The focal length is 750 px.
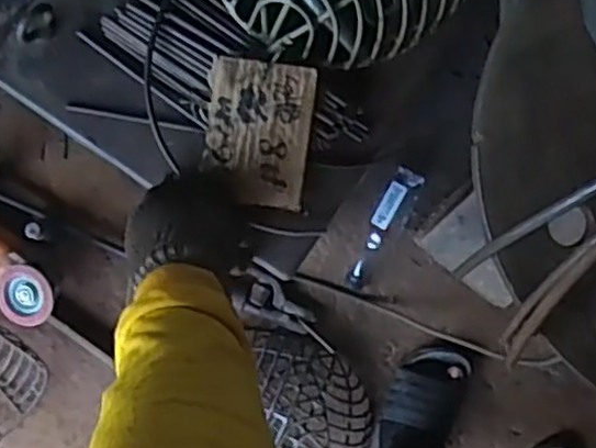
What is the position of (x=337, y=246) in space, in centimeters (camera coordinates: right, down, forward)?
(6.0, 3.4, 115.1)

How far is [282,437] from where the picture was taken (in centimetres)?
103.7

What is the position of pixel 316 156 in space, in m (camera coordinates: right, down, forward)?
(0.016, -0.056, 0.629)

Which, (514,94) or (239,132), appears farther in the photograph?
(239,132)

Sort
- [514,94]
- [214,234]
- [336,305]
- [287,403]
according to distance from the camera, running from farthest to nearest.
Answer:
1. [336,305]
2. [287,403]
3. [214,234]
4. [514,94]

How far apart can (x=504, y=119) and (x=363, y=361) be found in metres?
0.901

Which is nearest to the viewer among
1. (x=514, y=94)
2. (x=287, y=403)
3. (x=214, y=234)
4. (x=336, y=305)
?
(x=514, y=94)

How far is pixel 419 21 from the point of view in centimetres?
60.8

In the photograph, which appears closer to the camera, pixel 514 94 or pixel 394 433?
pixel 514 94

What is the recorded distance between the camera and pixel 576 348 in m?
0.317

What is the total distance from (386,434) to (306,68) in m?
0.687

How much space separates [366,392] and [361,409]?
3.7cm

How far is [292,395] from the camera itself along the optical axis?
1056mm

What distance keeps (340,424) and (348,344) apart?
0.431ft

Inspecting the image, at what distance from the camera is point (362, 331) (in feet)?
3.833

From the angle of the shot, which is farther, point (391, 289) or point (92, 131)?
point (391, 289)

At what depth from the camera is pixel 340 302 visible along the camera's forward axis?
1.164 metres

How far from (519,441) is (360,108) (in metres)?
0.725

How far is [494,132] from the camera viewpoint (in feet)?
1.027

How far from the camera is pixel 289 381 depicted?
3.495 ft

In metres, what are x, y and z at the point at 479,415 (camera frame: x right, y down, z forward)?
(0.273, 0.289, 1.150)

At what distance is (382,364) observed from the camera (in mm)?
1166

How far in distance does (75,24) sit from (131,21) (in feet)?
0.172
